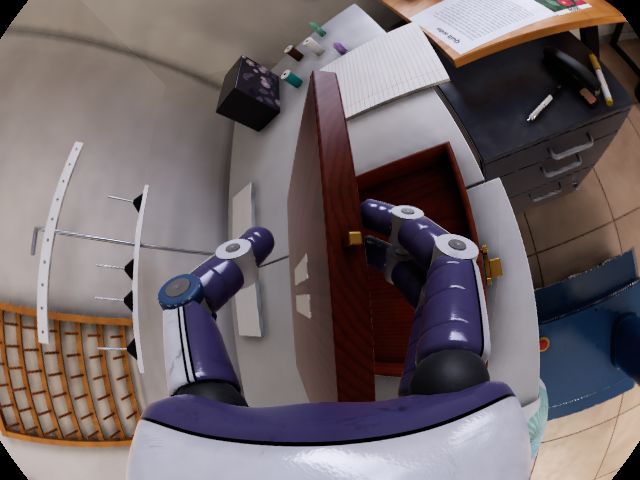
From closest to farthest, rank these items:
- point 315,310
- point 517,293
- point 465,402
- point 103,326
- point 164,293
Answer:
point 465,402 < point 164,293 < point 315,310 < point 517,293 < point 103,326

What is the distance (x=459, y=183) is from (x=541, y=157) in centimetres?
32.6

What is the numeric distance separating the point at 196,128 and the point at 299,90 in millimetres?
412

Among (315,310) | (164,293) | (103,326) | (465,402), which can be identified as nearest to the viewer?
(465,402)

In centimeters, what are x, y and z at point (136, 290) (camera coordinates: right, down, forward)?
(-32.2, 8.9, 30.1)

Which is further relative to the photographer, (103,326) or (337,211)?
(103,326)

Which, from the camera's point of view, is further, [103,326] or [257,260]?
[103,326]

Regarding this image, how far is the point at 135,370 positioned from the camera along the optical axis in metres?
0.34

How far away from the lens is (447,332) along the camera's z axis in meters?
0.04

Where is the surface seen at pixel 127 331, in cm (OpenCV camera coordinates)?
(-43.9, 20.9, 35.8)

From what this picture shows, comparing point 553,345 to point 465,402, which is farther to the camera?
point 553,345

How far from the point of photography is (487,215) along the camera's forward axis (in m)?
0.22

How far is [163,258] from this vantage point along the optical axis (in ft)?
1.60

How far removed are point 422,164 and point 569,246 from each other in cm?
91.7

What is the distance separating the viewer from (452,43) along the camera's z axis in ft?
0.86

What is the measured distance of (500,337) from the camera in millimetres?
187

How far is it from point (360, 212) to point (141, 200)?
17.84 inches

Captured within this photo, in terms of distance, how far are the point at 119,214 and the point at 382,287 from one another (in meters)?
0.61

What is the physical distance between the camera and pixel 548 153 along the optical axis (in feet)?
0.88

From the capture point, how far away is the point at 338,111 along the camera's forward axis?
12.9 centimetres

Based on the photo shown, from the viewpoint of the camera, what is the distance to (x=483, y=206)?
0.22m

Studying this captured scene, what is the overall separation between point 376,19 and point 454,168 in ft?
2.75

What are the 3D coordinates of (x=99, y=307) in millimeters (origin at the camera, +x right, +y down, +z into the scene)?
(-495, 152, 323)
